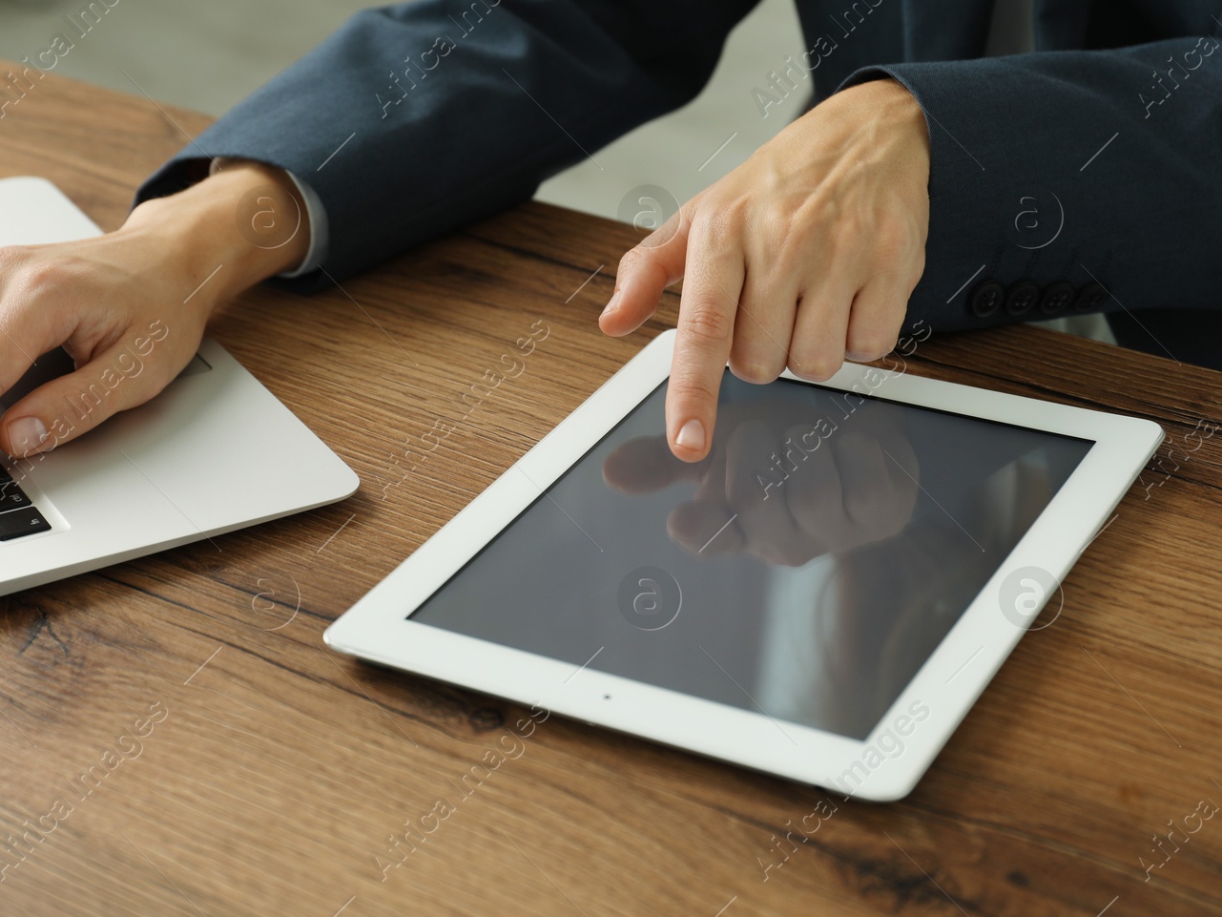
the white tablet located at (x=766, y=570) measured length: 0.250 m.
